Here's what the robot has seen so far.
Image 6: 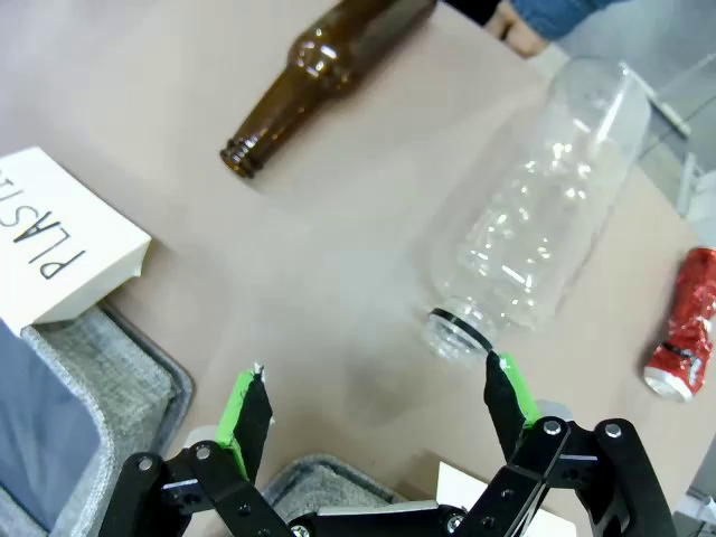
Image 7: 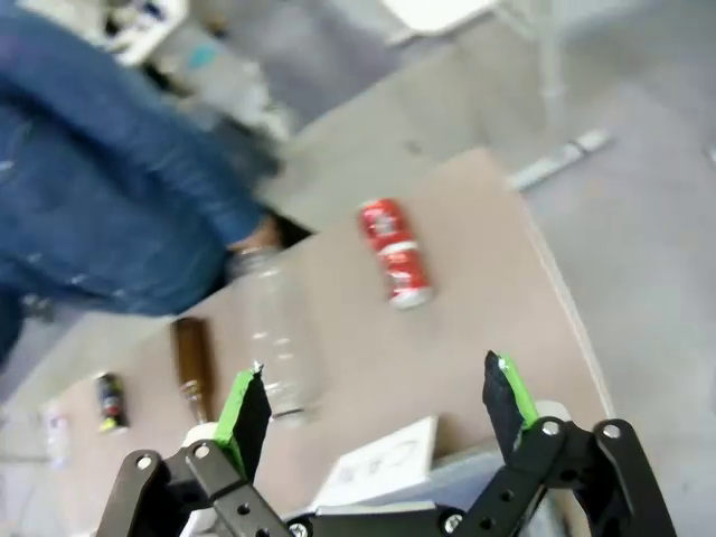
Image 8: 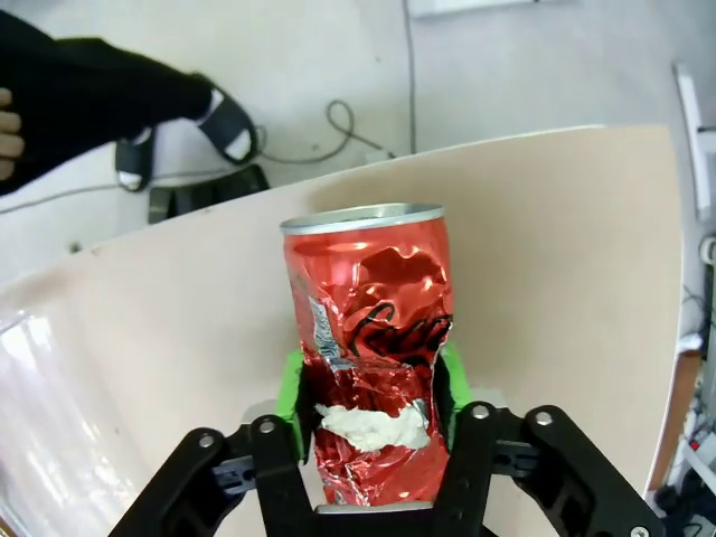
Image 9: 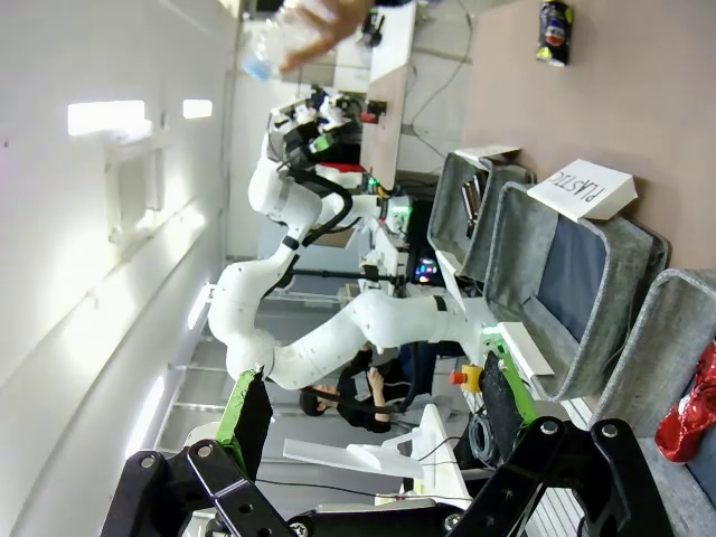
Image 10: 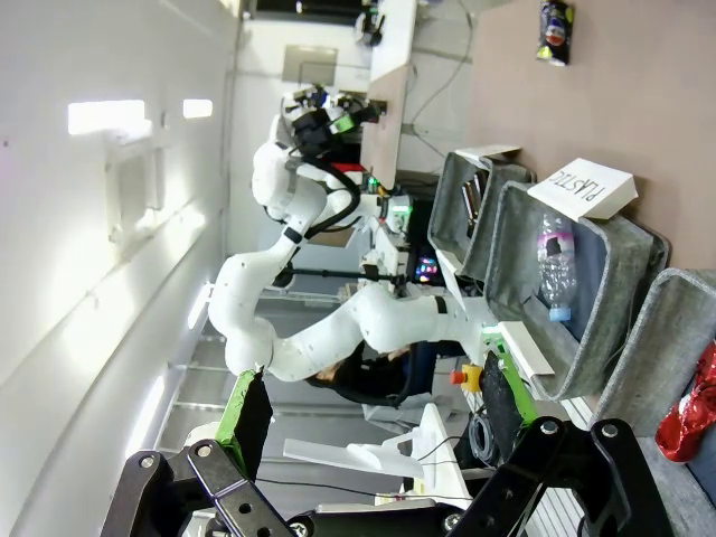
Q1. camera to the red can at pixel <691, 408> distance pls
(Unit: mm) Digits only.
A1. 274

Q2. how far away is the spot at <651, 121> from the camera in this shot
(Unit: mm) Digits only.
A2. 384

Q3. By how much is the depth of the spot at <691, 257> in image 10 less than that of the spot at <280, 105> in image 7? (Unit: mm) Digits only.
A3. 1537

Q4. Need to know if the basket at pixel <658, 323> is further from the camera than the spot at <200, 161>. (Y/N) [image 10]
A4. N

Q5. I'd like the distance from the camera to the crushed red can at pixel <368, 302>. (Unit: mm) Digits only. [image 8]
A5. 112

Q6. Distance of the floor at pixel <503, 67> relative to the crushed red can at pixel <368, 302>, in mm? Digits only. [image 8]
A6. 1021

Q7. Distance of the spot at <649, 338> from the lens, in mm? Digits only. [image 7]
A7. 1015

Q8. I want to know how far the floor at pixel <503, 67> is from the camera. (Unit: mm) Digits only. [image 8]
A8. 897

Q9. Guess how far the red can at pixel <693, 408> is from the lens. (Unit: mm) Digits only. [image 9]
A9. 274

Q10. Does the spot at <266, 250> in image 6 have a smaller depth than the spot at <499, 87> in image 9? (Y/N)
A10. Y

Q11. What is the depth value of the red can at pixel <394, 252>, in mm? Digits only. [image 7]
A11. 460

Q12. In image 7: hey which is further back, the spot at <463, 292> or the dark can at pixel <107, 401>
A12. dark can at pixel <107, 401>

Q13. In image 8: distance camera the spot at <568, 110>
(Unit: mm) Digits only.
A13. 921

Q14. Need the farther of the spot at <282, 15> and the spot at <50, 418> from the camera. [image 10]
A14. spot at <282, 15>

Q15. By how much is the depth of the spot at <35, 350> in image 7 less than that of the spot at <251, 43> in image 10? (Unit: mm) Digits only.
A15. 2292

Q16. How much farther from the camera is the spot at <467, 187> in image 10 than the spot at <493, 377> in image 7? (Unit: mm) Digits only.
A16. 734

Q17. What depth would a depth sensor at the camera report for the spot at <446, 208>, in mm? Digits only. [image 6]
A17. 268

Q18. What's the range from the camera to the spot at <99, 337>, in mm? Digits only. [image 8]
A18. 173

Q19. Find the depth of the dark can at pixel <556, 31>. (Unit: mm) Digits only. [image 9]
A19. 516

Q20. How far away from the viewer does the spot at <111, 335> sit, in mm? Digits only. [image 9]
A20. 2441

